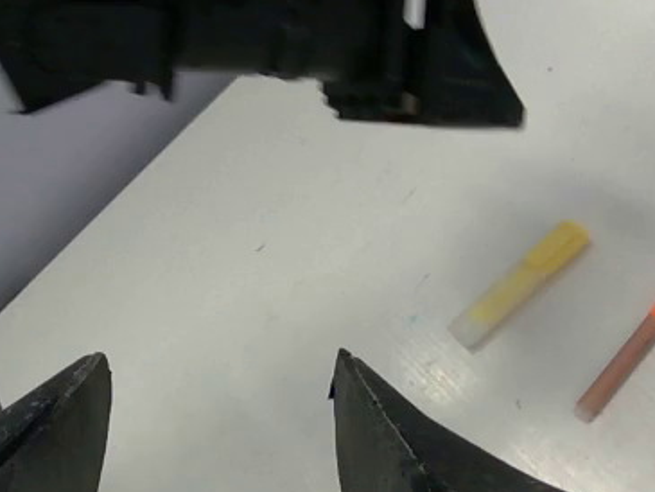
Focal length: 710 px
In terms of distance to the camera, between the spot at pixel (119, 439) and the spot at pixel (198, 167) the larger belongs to the spot at pixel (198, 167).
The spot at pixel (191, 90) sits 84 cm from the camera.
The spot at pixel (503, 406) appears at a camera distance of 49 cm.
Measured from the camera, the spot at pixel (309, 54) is 36 cm away.
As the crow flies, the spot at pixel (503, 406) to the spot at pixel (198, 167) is 42 cm.
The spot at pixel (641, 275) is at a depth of 50 cm.
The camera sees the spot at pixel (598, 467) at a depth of 45 cm.
